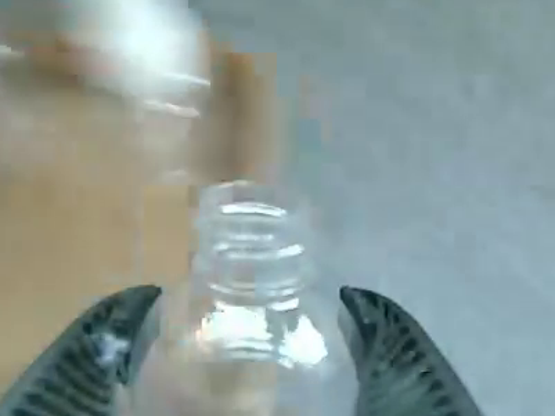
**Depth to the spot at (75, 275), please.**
About 27.2 cm

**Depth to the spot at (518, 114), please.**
About 31.6 cm

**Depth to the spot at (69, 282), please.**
About 27.1 cm

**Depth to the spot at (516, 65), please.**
About 32.0 cm

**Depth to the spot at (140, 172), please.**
About 28.3 cm

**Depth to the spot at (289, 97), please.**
About 30.1 cm

